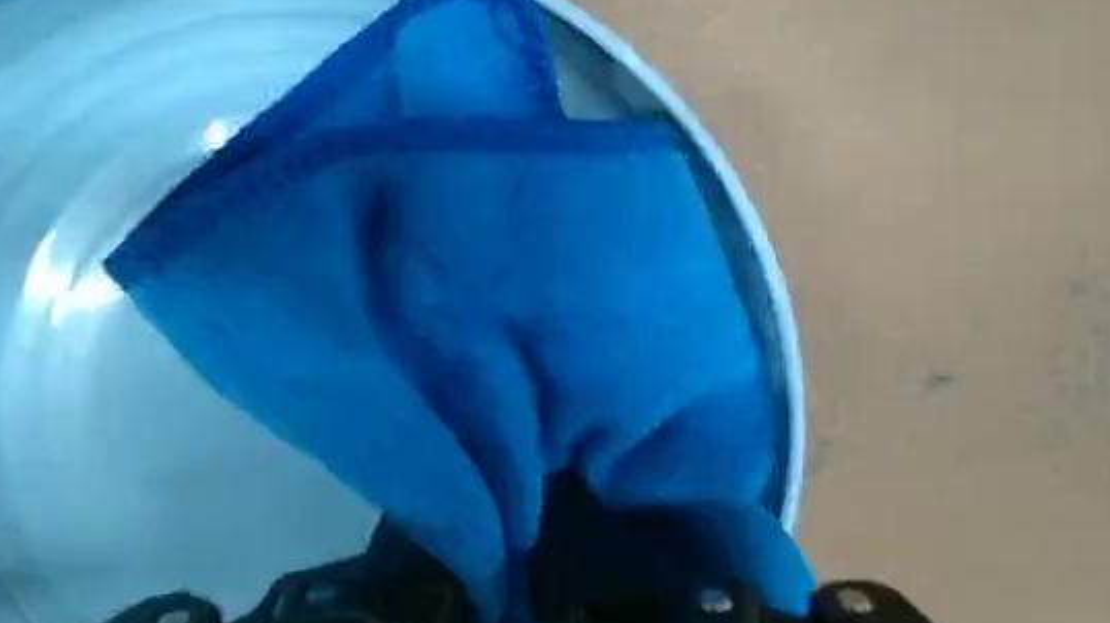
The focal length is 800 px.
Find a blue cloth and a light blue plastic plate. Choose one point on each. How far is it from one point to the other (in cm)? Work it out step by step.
Blue cloth: at (463, 291), depth ~ 13.5 cm
Light blue plastic plate: at (73, 479), depth ~ 16.8 cm
Offset in the image plane ~ 9.6 cm
Depth offset = 16.8 - 13.5 = 3.3 cm
Straight-line distance = sqrt(offset in the image plane**2 + depth offset**2) = sqrt(9.6**2 + 3.3**2) = 10.2 cm
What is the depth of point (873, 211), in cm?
18.2
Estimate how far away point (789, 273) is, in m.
0.182
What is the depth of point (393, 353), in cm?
12.9
